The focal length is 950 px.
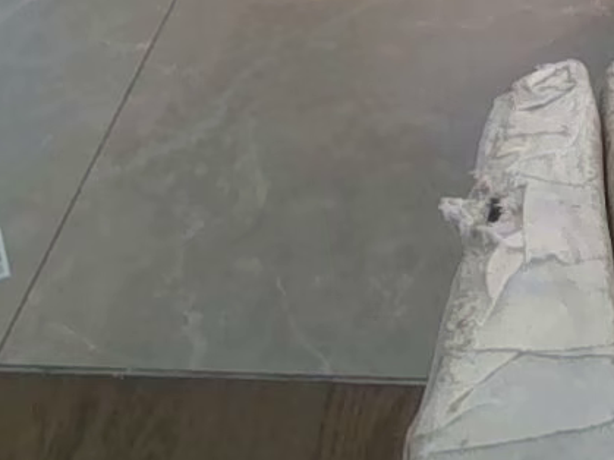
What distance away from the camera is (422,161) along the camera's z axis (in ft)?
3.410

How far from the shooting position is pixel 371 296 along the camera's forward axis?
93.6cm

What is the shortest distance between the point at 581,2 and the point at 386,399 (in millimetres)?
604

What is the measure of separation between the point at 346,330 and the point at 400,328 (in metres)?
0.051

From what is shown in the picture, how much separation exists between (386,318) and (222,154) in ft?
1.000

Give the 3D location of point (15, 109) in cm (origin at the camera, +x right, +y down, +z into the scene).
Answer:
(-33.9, -14.8, 122.5)

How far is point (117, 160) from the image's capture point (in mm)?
1132

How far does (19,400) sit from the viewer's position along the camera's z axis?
3.107 feet

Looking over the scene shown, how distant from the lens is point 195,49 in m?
1.243

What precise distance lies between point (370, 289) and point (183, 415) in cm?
20.2

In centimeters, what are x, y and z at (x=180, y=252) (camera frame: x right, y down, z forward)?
(-12.2, 2.1, 102.3)

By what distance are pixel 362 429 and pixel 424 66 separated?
18.98 inches

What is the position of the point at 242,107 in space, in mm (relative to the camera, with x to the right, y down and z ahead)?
(-71, -146, 1154)

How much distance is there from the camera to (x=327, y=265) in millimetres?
972

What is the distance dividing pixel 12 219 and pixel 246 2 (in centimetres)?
41.2

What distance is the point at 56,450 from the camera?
2.975 feet

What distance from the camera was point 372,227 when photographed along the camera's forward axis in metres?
0.991

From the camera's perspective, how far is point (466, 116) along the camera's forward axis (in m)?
1.075
